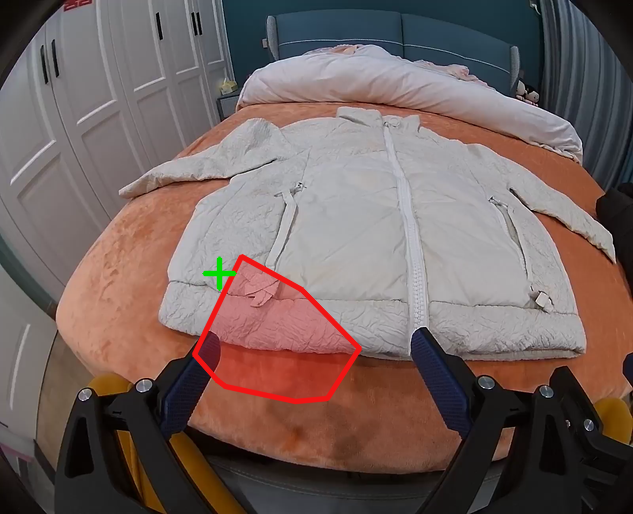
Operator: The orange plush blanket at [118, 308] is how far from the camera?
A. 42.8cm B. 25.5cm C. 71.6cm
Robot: B
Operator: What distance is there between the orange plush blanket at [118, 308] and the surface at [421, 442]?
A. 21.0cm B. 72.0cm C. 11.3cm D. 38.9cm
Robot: D
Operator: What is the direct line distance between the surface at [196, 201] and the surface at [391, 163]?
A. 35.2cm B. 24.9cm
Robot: A
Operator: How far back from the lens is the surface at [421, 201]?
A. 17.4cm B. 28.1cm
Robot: B
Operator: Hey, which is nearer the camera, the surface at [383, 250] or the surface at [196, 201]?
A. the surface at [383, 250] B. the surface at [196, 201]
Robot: A
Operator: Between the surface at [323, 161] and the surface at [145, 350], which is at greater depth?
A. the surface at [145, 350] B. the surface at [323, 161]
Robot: B
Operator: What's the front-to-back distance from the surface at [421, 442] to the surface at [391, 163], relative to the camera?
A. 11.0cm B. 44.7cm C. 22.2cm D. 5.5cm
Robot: C
